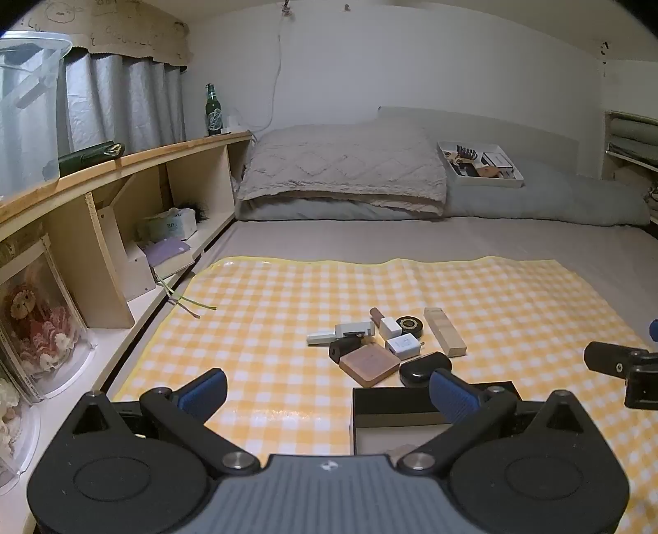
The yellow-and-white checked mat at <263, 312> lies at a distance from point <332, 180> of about 23.1 inches.
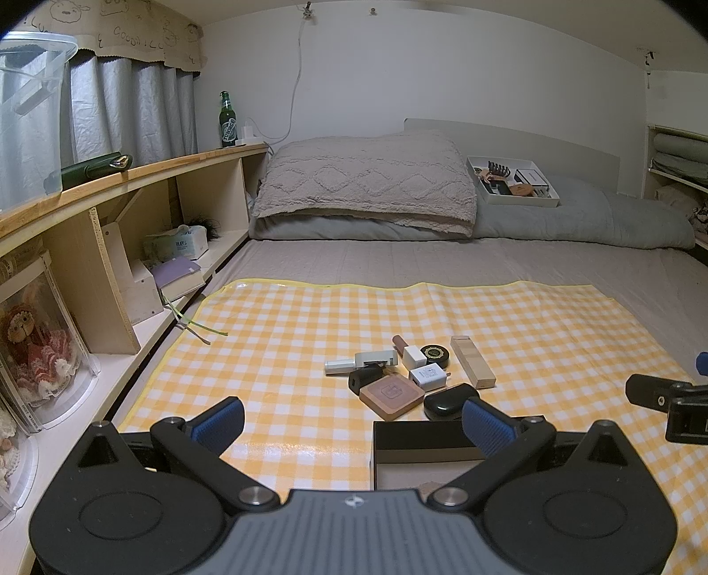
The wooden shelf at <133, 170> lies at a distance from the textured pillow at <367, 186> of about 27.8 inches.
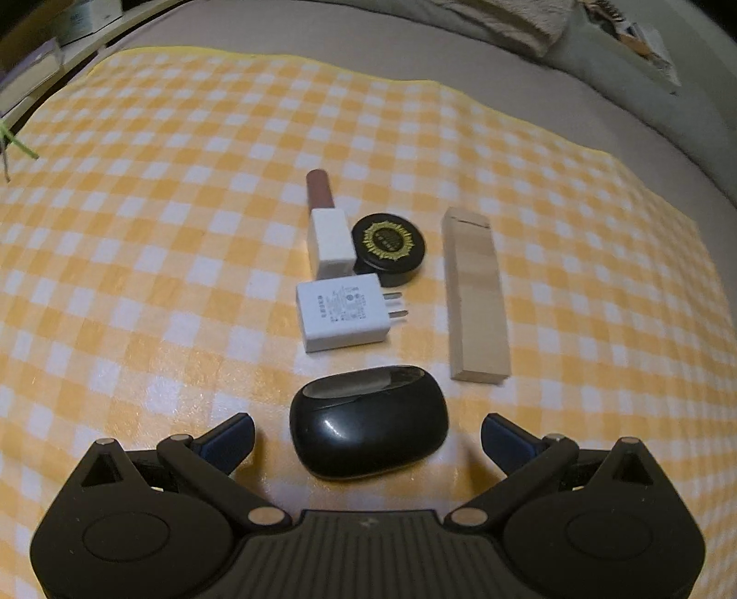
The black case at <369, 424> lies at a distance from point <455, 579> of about 4.5 inches.
